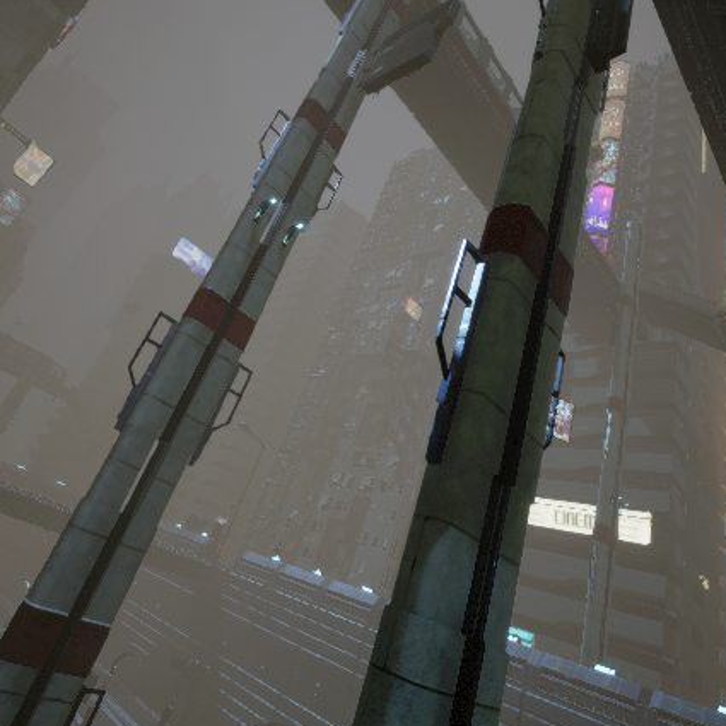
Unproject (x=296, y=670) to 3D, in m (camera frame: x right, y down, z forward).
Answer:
(-4.95, 22.35, 43.55)

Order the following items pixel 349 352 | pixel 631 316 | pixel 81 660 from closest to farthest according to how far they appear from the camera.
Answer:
1. pixel 81 660
2. pixel 631 316
3. pixel 349 352

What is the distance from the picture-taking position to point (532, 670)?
33.4 metres

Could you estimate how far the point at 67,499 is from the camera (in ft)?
254

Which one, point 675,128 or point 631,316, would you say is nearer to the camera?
point 631,316

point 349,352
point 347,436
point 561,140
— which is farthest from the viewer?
point 349,352

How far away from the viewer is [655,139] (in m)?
61.1

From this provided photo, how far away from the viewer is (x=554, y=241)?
971 centimetres

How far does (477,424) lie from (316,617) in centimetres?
4119

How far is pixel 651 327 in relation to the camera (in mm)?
52114

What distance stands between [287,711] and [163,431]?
34.8m

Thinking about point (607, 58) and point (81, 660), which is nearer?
point (607, 58)

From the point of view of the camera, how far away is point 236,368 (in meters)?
17.5

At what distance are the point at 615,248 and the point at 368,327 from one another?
34.5m

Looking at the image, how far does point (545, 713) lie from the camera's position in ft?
104

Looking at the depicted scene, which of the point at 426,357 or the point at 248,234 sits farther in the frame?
the point at 426,357

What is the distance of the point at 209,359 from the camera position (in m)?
16.4

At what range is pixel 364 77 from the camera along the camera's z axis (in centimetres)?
2212

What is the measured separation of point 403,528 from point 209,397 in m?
50.2

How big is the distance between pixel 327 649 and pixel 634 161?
58.9 m

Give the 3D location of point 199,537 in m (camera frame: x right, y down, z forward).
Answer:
(-17.39, 18.00, 60.43)

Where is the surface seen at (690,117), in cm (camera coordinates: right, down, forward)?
(3805, -2870, 6080)

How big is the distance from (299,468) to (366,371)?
52.3 ft
